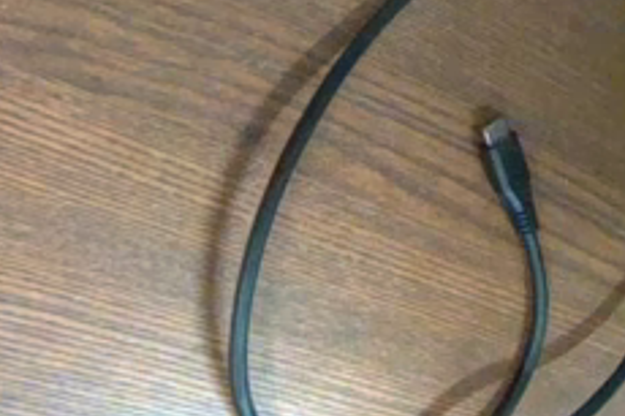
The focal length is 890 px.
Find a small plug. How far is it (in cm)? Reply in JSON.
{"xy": [506, 159], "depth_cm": 32.1}
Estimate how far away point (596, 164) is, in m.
0.356
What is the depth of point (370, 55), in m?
0.299
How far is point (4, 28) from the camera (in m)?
0.240
